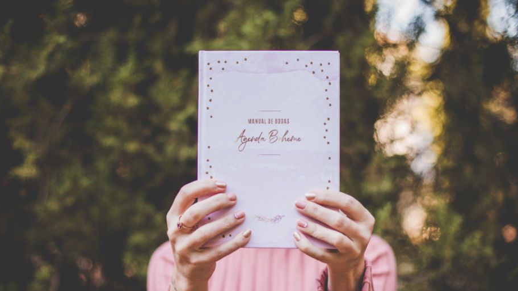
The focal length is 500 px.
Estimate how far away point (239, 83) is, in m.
0.57
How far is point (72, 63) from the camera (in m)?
0.89
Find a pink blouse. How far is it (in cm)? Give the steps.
Position in the image: (279, 289)
Edges: (147, 289), (396, 289)
Apparent size = 396 − 147 = 249 px
True size ≈ 36.9 cm
Distance from the camera = focal length × true size / apparent size = 500 × 36.9 / 249 = 74.1 cm
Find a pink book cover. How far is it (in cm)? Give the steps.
Position in the image: (269, 135)
Edges: (267, 247), (270, 51)
Apparent size = √((270 − 267)² + (247 − 51)²) = 196 px
True size ≈ 22.2 cm
Distance from the camera = focal length × true size / apparent size = 500 × 22.2 / 196 = 56.6 cm
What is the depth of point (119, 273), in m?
0.94
